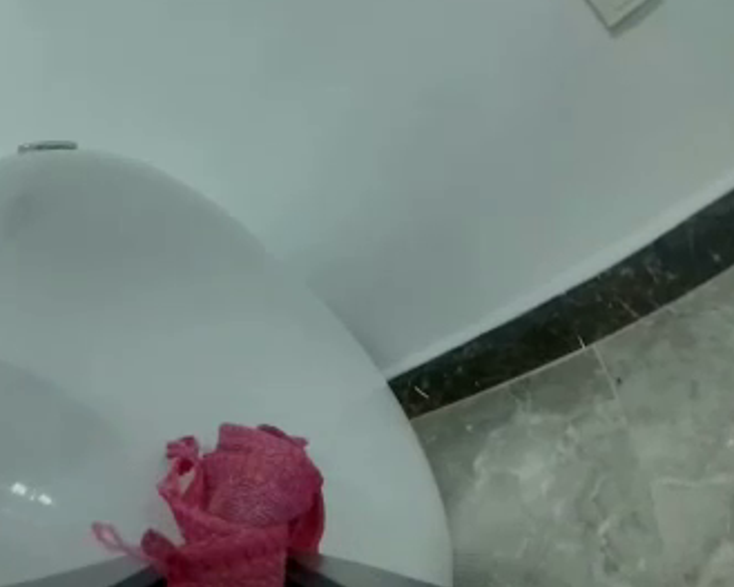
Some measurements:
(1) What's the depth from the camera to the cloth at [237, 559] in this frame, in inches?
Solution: 2.6
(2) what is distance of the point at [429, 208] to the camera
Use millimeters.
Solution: 447
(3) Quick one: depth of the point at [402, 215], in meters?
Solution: 0.455
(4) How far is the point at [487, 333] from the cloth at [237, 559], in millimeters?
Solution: 479
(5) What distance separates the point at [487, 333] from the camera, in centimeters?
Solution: 50.1
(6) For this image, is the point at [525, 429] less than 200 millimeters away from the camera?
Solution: No.
